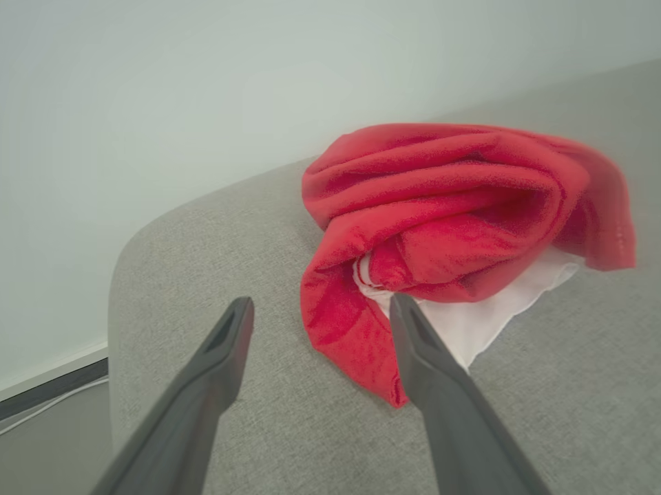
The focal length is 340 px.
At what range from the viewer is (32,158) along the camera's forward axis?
40.3 centimetres

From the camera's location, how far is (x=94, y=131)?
1.381 ft

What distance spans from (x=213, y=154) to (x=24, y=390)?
54.5 cm

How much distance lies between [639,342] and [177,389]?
18.5cm

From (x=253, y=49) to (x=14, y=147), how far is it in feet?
1.036

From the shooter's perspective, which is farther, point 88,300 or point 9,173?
point 88,300

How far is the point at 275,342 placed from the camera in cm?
18.8

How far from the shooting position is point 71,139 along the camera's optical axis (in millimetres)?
414

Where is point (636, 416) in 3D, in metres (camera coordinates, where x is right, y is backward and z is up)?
(0.116, -0.124, -0.064)

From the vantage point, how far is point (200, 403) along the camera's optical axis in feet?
0.224

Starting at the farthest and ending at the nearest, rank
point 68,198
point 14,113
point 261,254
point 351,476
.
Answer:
1. point 68,198
2. point 14,113
3. point 261,254
4. point 351,476

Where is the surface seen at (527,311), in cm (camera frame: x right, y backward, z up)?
(9.5, -16.5, -3.1)

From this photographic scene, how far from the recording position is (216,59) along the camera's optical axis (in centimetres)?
44.3

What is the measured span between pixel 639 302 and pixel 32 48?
560mm

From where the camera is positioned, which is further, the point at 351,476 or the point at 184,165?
the point at 184,165

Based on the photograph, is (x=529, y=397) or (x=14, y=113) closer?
(x=529, y=397)

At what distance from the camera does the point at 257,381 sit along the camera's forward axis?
0.569ft

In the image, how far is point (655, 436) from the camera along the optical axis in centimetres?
11.8

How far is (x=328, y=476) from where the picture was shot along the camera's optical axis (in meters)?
0.132

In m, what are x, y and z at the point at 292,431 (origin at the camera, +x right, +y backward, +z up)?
(-0.018, -0.150, -0.085)

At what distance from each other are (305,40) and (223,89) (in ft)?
0.425

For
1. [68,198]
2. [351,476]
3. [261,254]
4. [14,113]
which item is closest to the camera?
[351,476]

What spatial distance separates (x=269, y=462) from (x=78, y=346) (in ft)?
2.003
